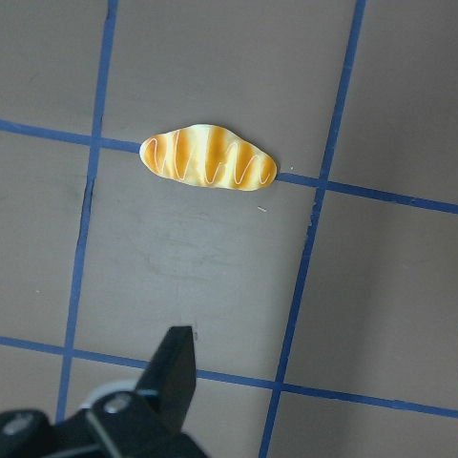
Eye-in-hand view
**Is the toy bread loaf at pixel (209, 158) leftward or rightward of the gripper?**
left

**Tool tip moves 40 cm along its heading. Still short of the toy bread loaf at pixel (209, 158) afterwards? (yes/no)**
no

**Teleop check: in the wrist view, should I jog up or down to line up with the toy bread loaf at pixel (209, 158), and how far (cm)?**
4.7 up

